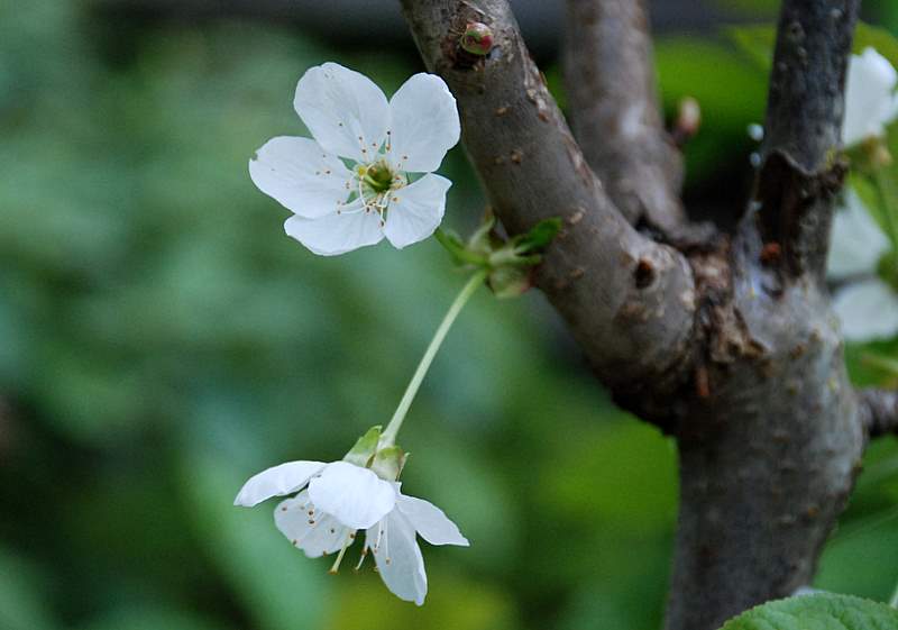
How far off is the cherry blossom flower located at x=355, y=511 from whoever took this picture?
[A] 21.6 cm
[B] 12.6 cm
A
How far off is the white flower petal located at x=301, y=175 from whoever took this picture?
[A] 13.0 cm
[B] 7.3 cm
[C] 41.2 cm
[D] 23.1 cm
D
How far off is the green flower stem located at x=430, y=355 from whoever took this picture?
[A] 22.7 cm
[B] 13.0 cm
A
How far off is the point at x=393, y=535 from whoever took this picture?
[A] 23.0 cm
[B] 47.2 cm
A
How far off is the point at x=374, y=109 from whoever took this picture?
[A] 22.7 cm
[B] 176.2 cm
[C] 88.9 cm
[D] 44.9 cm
A
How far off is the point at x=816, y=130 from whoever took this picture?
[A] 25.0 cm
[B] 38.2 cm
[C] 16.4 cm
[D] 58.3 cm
A
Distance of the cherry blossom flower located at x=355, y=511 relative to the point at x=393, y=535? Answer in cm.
1.5 cm.
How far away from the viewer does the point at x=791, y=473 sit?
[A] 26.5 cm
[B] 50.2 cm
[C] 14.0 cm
A
